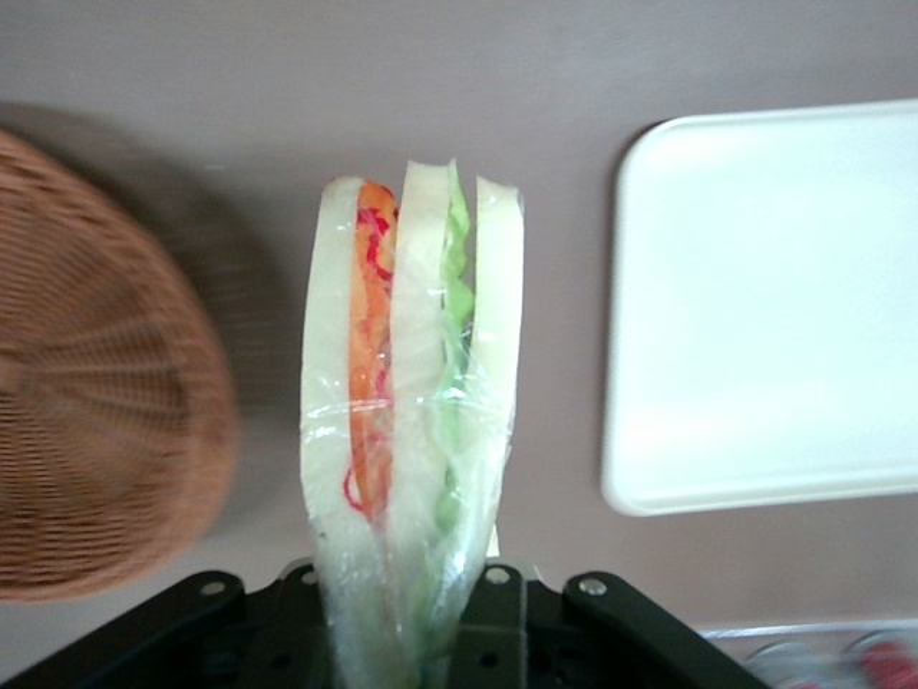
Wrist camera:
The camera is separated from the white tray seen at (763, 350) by 36.0cm.
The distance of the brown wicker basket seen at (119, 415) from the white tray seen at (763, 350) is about 41.1cm.
